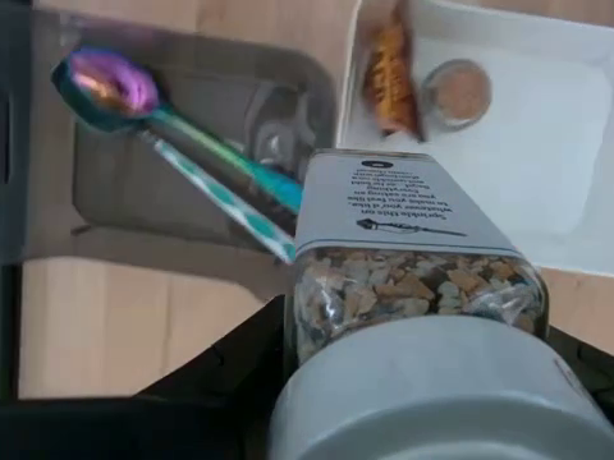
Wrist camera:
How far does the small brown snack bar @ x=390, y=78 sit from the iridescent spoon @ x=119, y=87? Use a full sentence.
The vector from the iridescent spoon @ x=119, y=87 to the small brown snack bar @ x=390, y=78 has a length of 17.3 cm.
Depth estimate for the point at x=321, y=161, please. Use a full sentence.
In camera coordinates, the point at x=321, y=161 has a depth of 12.7 cm.
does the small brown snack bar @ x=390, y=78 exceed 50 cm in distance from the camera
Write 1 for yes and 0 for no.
0
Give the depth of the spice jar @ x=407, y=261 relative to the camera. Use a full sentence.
The range from the camera to the spice jar @ x=407, y=261 is 6.5 cm.
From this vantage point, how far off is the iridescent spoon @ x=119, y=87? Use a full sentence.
The distance between the lens and the iridescent spoon @ x=119, y=87 is 27.2 cm.
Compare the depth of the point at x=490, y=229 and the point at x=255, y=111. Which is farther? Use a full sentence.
Comparing the point at x=255, y=111 and the point at x=490, y=229, the more distant object is the point at x=255, y=111.
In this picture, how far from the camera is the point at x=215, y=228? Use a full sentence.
Judging by eye, the point at x=215, y=228 is 31.0 cm from the camera.
